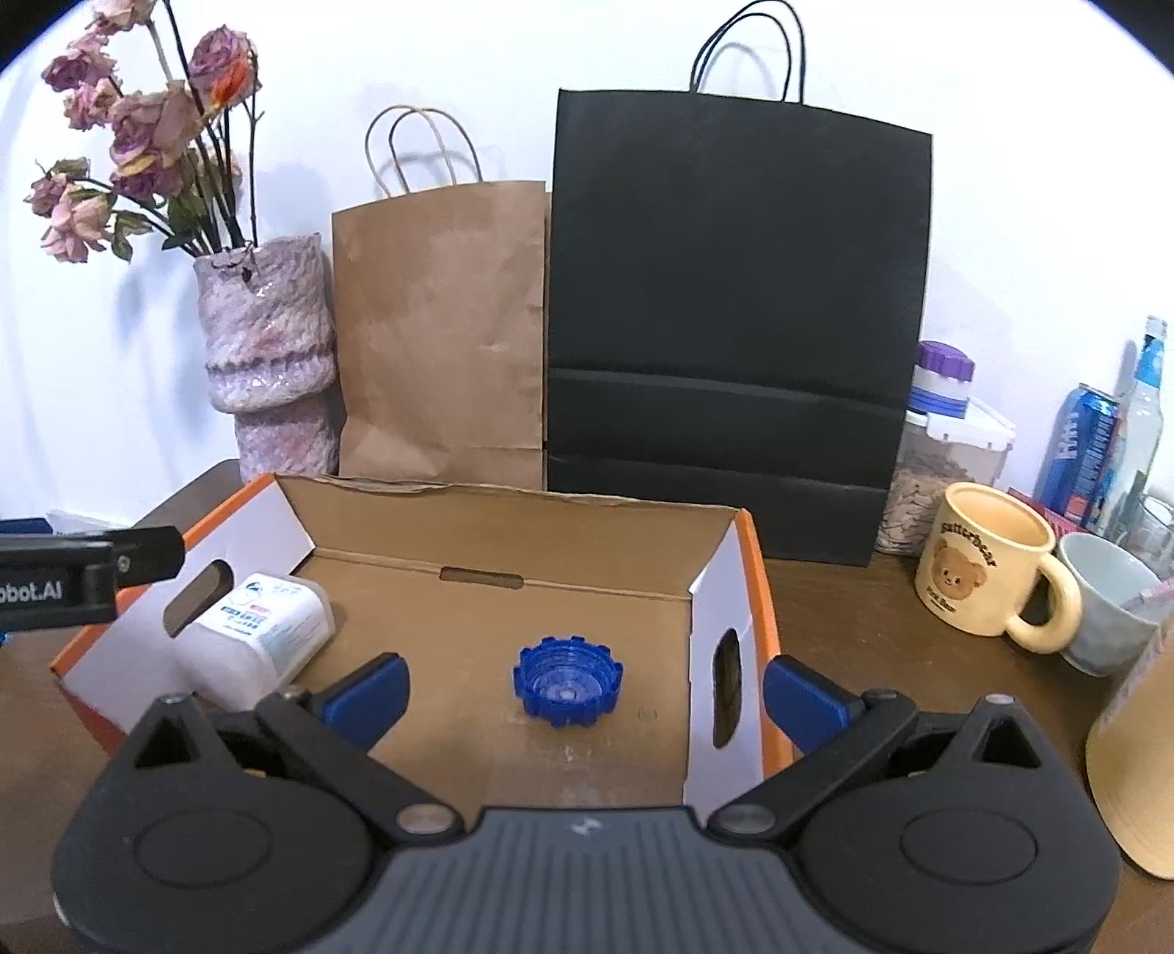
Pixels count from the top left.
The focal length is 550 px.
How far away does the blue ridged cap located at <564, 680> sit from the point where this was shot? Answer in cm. roughly 26 centimeters
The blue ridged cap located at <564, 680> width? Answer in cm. roughly 5 centimeters
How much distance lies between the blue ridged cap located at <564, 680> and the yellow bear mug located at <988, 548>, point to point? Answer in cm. roughly 28 centimeters
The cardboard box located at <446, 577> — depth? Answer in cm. roughly 37 centimeters
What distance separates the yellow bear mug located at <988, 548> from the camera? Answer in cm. roughly 29 centimeters
